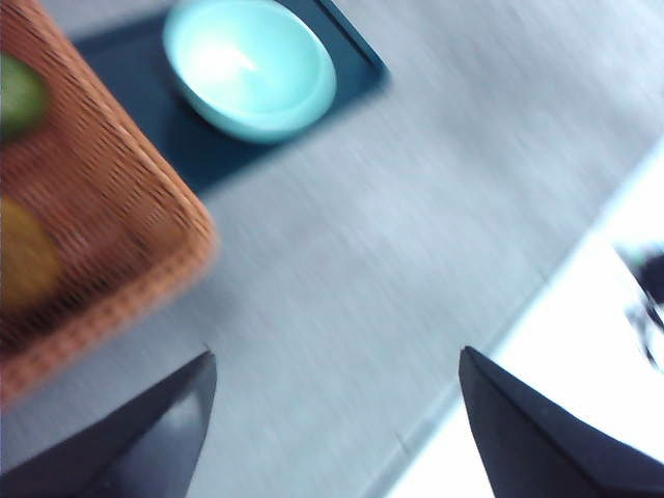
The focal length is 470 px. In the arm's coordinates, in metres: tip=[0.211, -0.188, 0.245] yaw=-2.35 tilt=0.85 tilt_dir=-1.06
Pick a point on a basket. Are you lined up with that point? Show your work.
Basket: pixel (132, 232)
Spot straight below the gripper: (242, 434)
Offset right in the image ≈ -0.089 m
Offset up in the image ≈ 0.126 m
Image right, in the arm's axes = (cos(yaw), sin(yaw)) = (cos(-2.35), sin(-2.35)) = (-0.703, -0.711)
Image up, in the arm's axes = (-sin(yaw), cos(yaw)) = (0.711, -0.703)
Move = offset right · image right + offset up · image up = -0.089 · (-0.703, -0.711) + 0.126 · (0.711, -0.703) = (0.152, -0.025) m
Target = tip + move = (0.211, -0.188) + (0.152, -0.025) = (0.363, -0.213) m
Length of the move = √(0.152² + (-0.025)²) = 0.154 m
Lined up (within 0.02 m)? 0.154 ≥ 0.02, so no
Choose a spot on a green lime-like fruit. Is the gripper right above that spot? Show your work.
Green lime-like fruit: pixel (24, 103)
Spot straight below the gripper: (242, 434)
Offset right in the image ≈ -0.157 m
Offset up in the image ≈ 0.182 m
Image right, in the arm's axes = (cos(yaw), sin(yaw)) = (cos(-2.35), sin(-2.35)) = (-0.703, -0.711)
Image up, in the arm's axes = (-sin(yaw), cos(yaw)) = (0.711, -0.703)
Move = offset right · image right + offset up · image up = -0.157 · (-0.703, -0.711) + 0.182 · (0.711, -0.703) = (0.240, -0.016) m
Target = tip + move = (0.211, -0.188) + (0.240, -0.016) = (0.451, -0.204) m
Length of the move = √(0.240² + (-0.016)²) = 0.241 m
Lined up (within 0.02 m)? 0.241 ≥ 0.02, so no
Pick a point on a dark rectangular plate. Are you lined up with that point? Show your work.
Dark rectangular plate: pixel (128, 57)
Spot straight below the gripper: (242, 434)
Offset right in the image ≈ -0.118 m
Offset up in the image ≈ 0.281 m
Image right, in the arm's axes = (cos(yaw), sin(yaw)) = (cos(-2.35), sin(-2.35)) = (-0.703, -0.711)
Image up, in the arm's axes = (-sin(yaw), cos(yaw)) = (0.711, -0.703)
Move = offset right · image right + offset up · image up = -0.118 · (-0.703, -0.711) + 0.281 · (0.711, -0.703) = (0.283, -0.114) m
Target = tip + move = (0.211, -0.188) + (0.283, -0.114) = (0.494, -0.302) m
Length of the move = √(0.283² + (-0.114)²) = 0.305 m
Lined up (within 0.02 m)? 0.305 ≥ 0.02, so no
